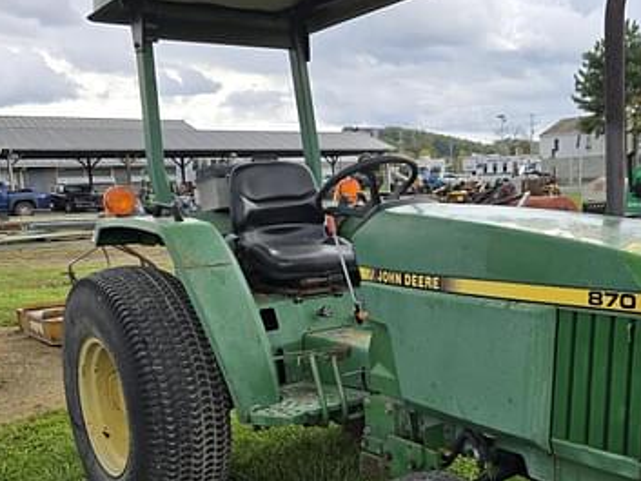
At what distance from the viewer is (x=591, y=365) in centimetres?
192

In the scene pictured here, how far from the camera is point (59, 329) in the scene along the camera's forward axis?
6547mm

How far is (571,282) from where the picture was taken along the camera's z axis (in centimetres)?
193

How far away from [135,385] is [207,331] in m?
0.33

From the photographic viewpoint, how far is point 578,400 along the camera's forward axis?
6.37ft

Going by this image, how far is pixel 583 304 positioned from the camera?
1.91 meters

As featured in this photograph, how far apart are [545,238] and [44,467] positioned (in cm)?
289

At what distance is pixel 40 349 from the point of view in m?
6.48

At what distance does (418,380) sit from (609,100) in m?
0.94

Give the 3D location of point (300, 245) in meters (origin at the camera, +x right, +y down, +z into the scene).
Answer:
(-0.08, 0.03, 3.44)

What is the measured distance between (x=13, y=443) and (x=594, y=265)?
3.46 meters

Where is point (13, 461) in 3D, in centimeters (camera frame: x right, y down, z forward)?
(-151, 110, 400)

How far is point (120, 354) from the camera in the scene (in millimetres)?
2973

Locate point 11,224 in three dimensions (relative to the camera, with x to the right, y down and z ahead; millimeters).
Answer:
(-8393, -398, 22745)

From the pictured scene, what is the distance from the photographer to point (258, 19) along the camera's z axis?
388 cm

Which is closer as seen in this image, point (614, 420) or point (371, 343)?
point (614, 420)

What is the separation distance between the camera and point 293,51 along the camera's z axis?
402cm

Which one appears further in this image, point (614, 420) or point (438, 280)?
point (438, 280)

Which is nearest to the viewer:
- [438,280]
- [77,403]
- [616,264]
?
[616,264]

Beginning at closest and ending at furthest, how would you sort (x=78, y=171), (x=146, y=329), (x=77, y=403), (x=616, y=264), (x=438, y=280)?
(x=616, y=264) < (x=438, y=280) < (x=146, y=329) < (x=77, y=403) < (x=78, y=171)

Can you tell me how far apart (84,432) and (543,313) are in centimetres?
224

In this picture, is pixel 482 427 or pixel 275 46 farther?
pixel 275 46

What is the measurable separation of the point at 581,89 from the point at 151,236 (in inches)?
1405
